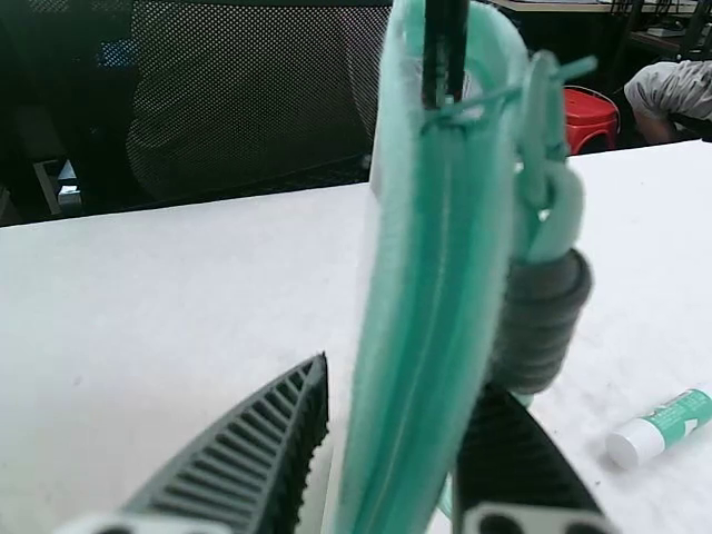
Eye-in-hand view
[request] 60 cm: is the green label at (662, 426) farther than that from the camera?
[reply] no
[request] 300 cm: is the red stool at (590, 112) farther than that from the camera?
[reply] no
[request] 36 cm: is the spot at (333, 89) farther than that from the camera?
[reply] yes
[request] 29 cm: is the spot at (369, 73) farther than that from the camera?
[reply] yes
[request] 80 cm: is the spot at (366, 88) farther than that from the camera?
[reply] no
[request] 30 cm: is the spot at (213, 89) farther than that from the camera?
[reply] yes
